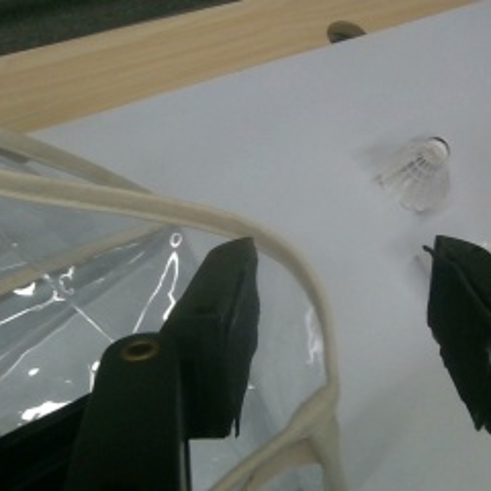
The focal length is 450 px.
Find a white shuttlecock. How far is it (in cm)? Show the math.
Location: (414, 179)
Endpoints: (399, 200), (449, 149)
Size in the image = sqrt((449 - 399)^2 + (200 - 149)^2) = 71 px
Actual size: about 6.9 cm
Depth = focal length * actual size / size in the image = 450 * 6.9 / 71 = 43.7 cm
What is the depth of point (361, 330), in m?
0.36
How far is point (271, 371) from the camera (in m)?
0.33
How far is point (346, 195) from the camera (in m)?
0.40
